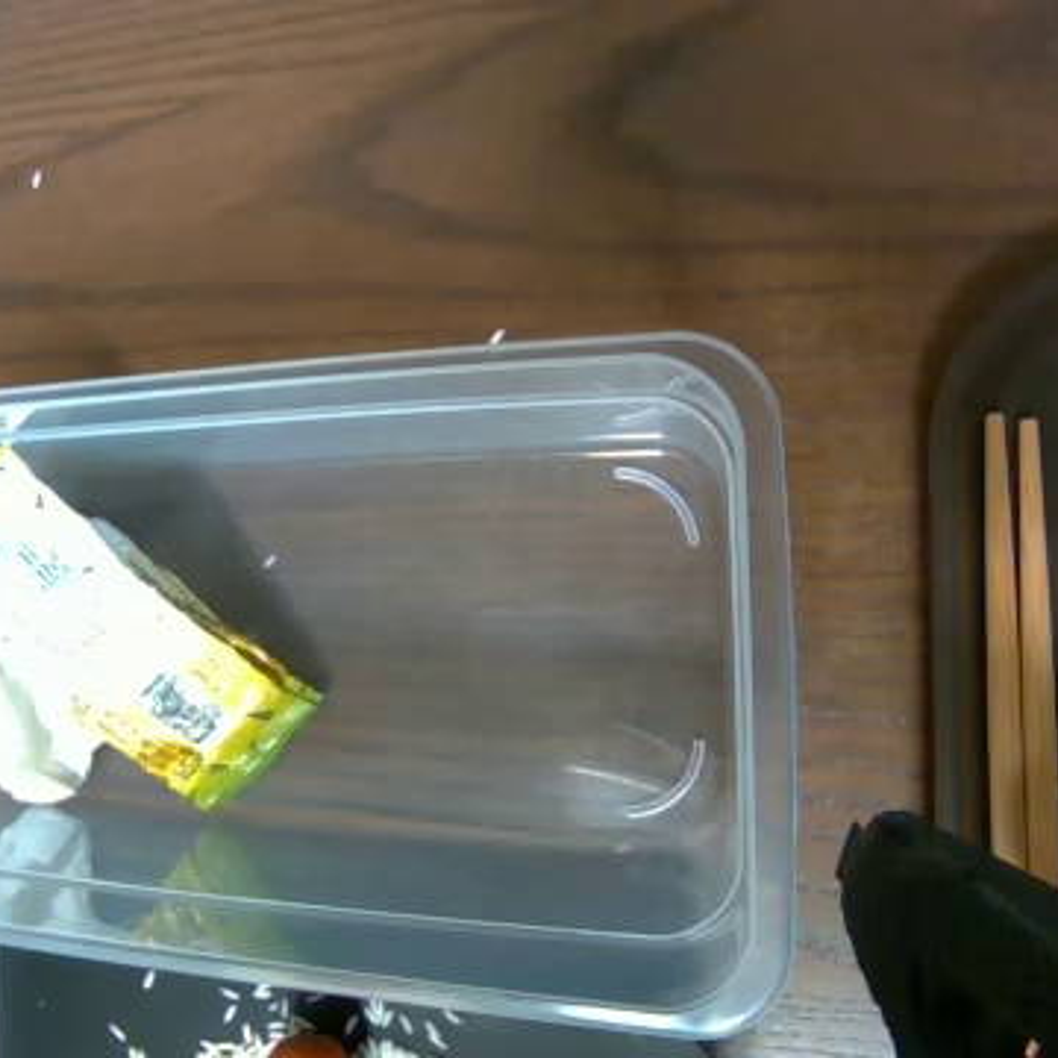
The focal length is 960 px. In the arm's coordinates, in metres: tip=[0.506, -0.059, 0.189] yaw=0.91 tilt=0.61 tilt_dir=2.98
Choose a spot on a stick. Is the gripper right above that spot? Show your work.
Stick: pixel (997, 518)
Where the gripper would land: (601, 696)
Offset right in the picture ≈ 0.101 m
Offset up in the picture ≈ 0.049 m
Picture right, in the arm's axes = (cos(yaw), sin(yaw)) = (cos(0.91), sin(0.91)) = (0.614, 0.790)
Picture up, in the arm's axes = (-sin(yaw), cos(yaw)) = (-0.790, 0.614)
Move = offset right × picture right + offset up × picture up = 0.101 × (0.614, 0.790) + 0.049 × (-0.790, 0.614) = (0.023, 0.110) m
Target = tip + move = (0.506, -0.059) + (0.023, 0.110) = (0.529, 0.051) m
Length of the move = √(0.023² + 0.110²) = 0.112 m
Lined up (within 0.02 m)? 0.112 ≥ 0.02, so no
